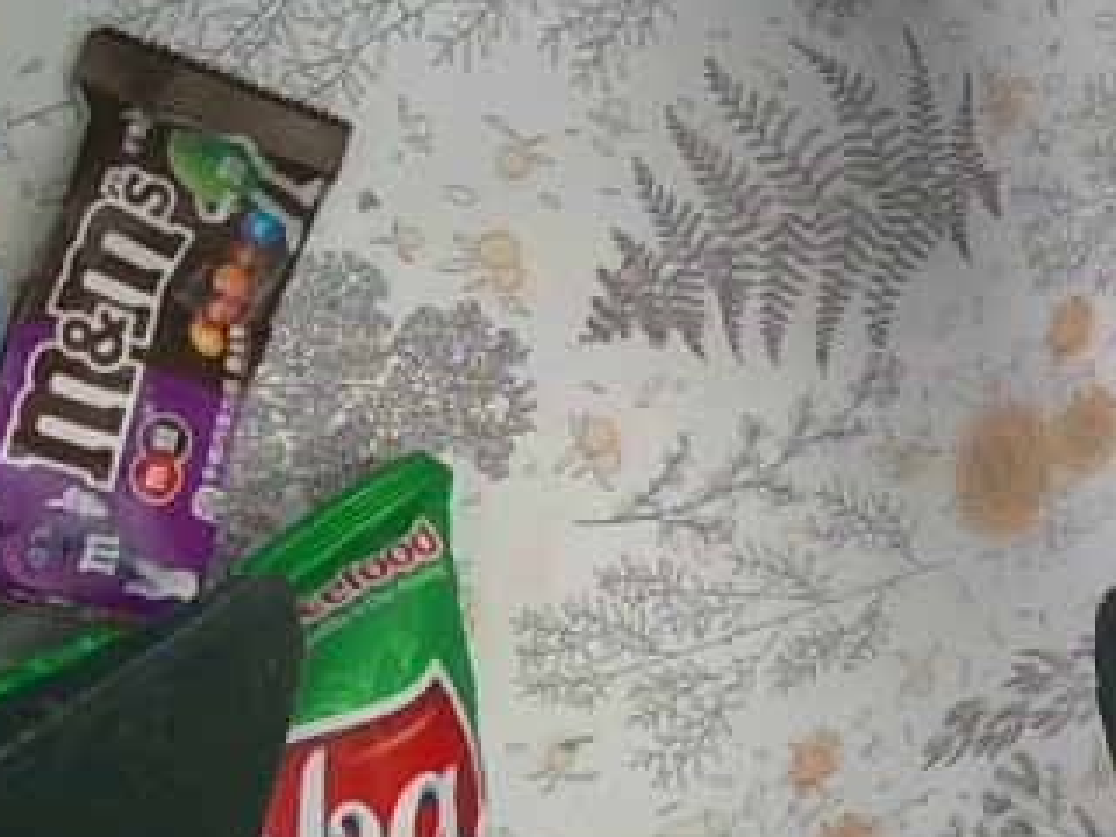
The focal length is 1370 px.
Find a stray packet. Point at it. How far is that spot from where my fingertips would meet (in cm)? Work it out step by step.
Where the fingertips would meet: at (692, 614), depth ≈ 14.9 cm
Stray packet: at (85, 514), depth ≈ 29.2 cm
Ahead = object depth − fingertip depth = 29.2 − 14.9 = 14.3 cm
Right of the fingertips ≈ -13.2 cm
Down from the fingertips ≈ -0.4 cm
Straight-line distance = √(ahead² + right² + down²) = √(14.3² + (-13.2)² + (-0.4)²) = 19.5 cm
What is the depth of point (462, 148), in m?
0.360
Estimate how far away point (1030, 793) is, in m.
0.495
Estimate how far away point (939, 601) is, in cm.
46.2
